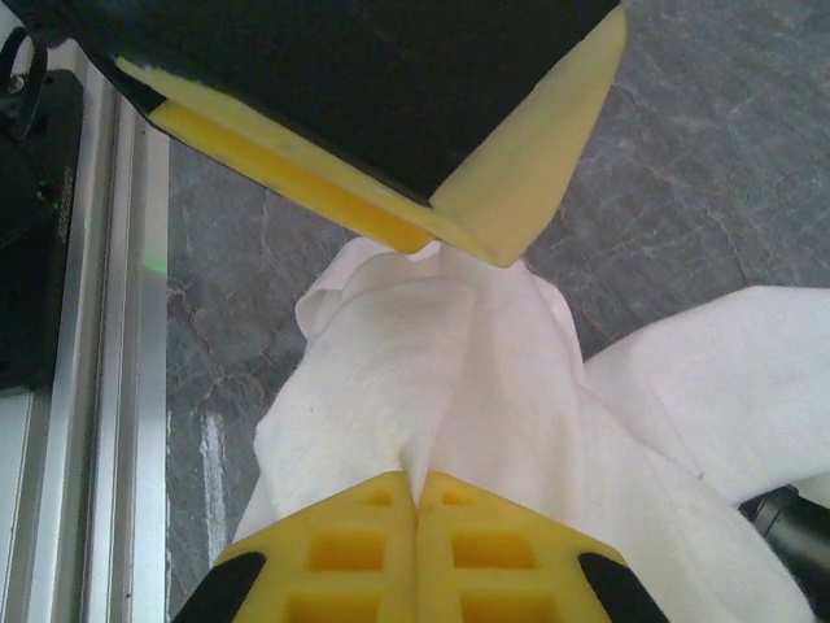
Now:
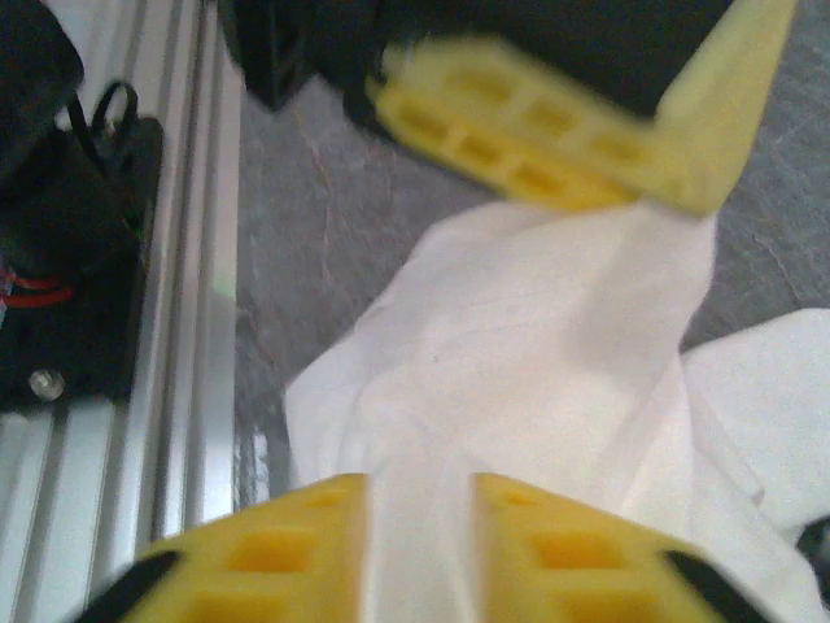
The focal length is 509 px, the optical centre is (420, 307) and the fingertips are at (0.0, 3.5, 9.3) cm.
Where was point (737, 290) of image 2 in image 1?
[687, 266]
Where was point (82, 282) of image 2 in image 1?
out of view
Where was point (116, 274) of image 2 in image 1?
[29, 249]
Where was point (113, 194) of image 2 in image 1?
[23, 157]
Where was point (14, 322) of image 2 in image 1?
out of view
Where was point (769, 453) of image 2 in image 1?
[710, 433]
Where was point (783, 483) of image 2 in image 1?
[723, 462]
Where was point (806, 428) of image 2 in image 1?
[746, 408]
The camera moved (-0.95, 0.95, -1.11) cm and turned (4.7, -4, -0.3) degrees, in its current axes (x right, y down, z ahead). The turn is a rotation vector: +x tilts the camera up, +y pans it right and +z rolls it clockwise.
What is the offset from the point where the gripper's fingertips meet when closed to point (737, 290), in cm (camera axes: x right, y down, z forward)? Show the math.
Same point in image 1: (687, 266)
Lens distortion: small
With the camera's turn undone = (687, 266) rotated by (-4.7, 4, 0.3) degrees = (733, 309)
Parallax in y = 309 − 290 = 19 px
Pixels from centre = 309 − 307 = 2 px
Depth = (focal length × move down − pixels from centre × move ahead) / parallax = (509 × 0.95 − 2 × (-1.11)) / 19 = (483.55 − (-2.22)) / 19 = 485.77 / 19 = 25.6 cm
Right of the camera ≈ 16.1 cm
Down from the camera ≈ -0.9 cm
Offset = (right, down, depth) − fingertips = (16.1, -0.9, 25.6) − (0.0, 3.5, 9.3) = (16.1, -4.4, 16.3) cm
Between the fingers? no
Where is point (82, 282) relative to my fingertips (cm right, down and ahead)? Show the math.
Same point in image 1: out of view, so can't triangulate
Estimated depth ≈ 26.7 cm
Right of the camera ≈ -18.0 cm
Down from the camera ≈ -1.3 cm
Offset = (right, down, depth) − fingertips = (-18.0, -1.3, 26.7) − (0.0, 3.5, 9.3) = (-18.0, -4.8, 17.4) cm
Between the fingers? no
